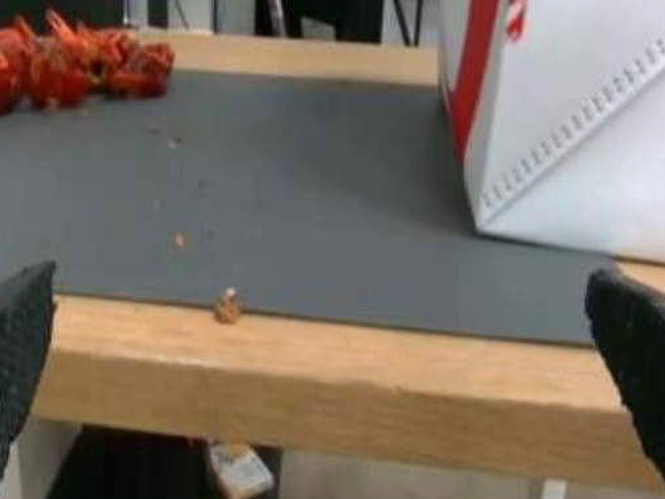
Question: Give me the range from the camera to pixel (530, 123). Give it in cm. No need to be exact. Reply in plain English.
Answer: From the lens, pixel (530, 123) is about 29 cm away.

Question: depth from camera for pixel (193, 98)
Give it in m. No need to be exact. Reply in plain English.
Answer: From the lens, pixel (193, 98) is about 0.50 m away.

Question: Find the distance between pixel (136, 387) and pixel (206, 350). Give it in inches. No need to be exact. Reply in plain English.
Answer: In the real scene, pixel (136, 387) and pixel (206, 350) are separated by 1 in, point to point.

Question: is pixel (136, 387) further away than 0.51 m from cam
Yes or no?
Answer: No

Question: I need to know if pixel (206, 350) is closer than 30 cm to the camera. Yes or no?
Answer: Yes

